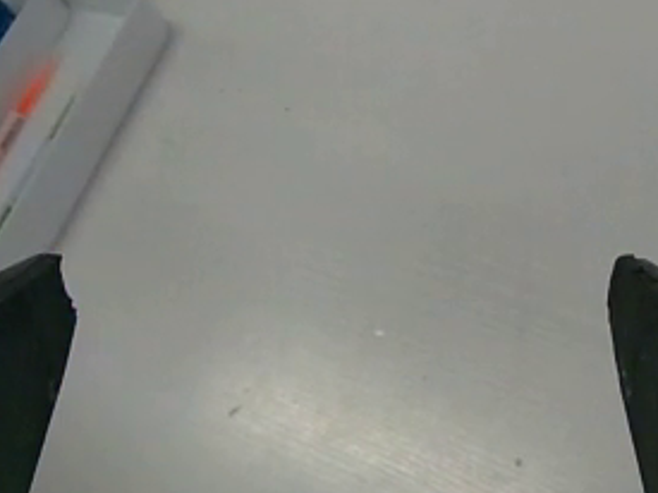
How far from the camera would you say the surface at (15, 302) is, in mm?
approx. 129 mm
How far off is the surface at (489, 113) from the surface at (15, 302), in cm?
approx. 40 cm
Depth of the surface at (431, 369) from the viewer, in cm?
approx. 46 cm
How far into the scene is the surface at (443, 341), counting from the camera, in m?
approx. 0.46 m
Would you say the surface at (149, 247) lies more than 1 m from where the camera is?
no
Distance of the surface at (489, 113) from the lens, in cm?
approx. 50 cm
